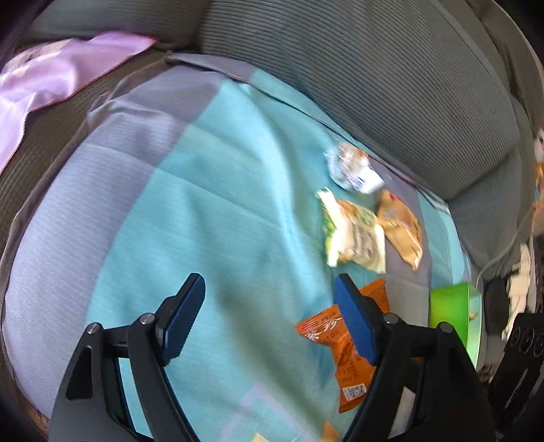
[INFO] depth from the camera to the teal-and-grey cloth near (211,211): 0.156 m
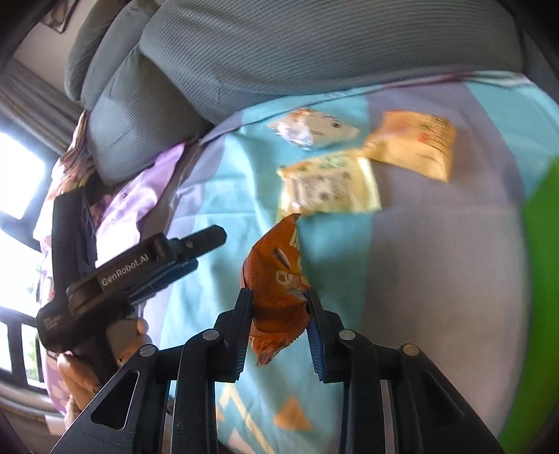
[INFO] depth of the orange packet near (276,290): 0.123 m
